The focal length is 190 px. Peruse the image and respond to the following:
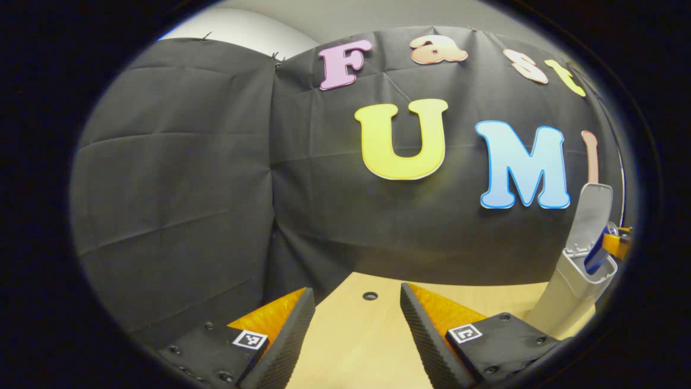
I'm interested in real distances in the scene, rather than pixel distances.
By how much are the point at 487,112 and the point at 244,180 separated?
1103 mm

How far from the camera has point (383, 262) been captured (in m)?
0.755

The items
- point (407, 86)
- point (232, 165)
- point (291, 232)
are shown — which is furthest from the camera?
point (291, 232)

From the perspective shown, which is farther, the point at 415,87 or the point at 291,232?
the point at 291,232

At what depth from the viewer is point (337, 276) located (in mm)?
874

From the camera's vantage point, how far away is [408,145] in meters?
0.679

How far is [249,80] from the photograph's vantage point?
2.631 ft

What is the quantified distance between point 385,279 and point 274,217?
0.684 m

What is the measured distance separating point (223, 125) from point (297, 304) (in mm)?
935

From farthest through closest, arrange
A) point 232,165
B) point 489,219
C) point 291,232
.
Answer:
point 291,232 → point 232,165 → point 489,219

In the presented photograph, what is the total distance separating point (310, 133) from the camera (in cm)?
85.6

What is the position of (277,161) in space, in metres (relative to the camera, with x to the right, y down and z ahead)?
(-0.364, -0.200, 0.956)

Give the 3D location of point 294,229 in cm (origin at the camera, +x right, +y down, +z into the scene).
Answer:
(-26.5, 20.3, 94.0)

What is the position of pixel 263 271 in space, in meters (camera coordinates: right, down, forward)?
(-0.442, 0.464, 0.878)

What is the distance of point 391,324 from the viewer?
478mm

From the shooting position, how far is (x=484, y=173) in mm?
540

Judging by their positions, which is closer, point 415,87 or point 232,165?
point 415,87

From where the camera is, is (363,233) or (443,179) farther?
(363,233)

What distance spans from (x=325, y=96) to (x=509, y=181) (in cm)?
88.7

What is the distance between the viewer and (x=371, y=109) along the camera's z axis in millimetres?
714

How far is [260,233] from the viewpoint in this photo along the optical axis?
90.3cm

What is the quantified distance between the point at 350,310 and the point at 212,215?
0.709 m

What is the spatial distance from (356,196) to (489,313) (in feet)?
2.502
